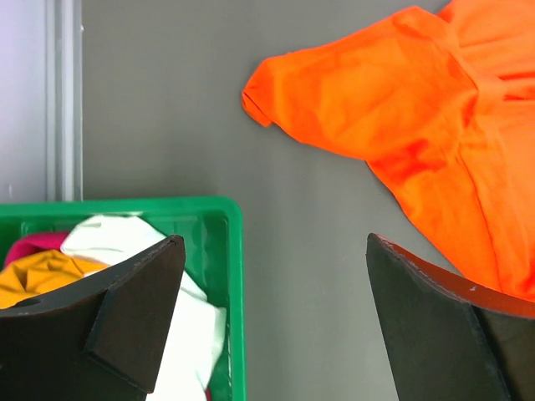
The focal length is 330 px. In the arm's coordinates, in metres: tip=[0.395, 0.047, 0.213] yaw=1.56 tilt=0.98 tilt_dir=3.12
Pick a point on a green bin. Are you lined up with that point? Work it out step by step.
Green bin: pixel (209, 220)
Going straight down, the gripper lands at: (272, 238)
Offset right in the image ~ -0.066 m
Offset up in the image ~ 0.018 m
Image right, in the arm's axes = (cos(yaw), sin(yaw)) = (cos(1.56), sin(1.56)) = (0.011, 1.000)
Image up, in the arm's axes = (-sin(yaw), cos(yaw)) = (-1.000, 0.011)
Move = offset right * image right + offset up * image up = -0.066 * (0.011, 1.000) + 0.018 * (-1.000, 0.011) = (-0.019, -0.066) m
Goal = tip + move = (0.395, 0.047) + (-0.019, -0.066) = (0.376, -0.019) m
Distance to move = sqrt((-0.019)**2 + (-0.066)**2) = 0.069 m
Lined up (within 0.02 m)? 0.069 >= 0.02, so no
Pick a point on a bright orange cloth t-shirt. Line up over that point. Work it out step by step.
Bright orange cloth t-shirt: pixel (424, 95)
Going straight down, the gripper lands at: (272, 238)
Offset right in the image ~ 0.143 m
Offset up in the image ~ 0.135 m
Image right, in the arm's axes = (cos(yaw), sin(yaw)) = (cos(1.56), sin(1.56)) = (0.011, 1.000)
Image up, in the arm's axes = (-sin(yaw), cos(yaw)) = (-1.000, 0.011)
Move = offset right * image right + offset up * image up = 0.143 * (0.011, 1.000) + 0.135 * (-1.000, 0.011) = (-0.133, 0.144) m
Goal = tip + move = (0.395, 0.047) + (-0.133, 0.144) = (0.262, 0.191) m
Distance to move = sqrt((-0.133)**2 + 0.144**2) = 0.196 m
Lined up before moving (within 0.02 m)? 0.196 >= 0.02, so no
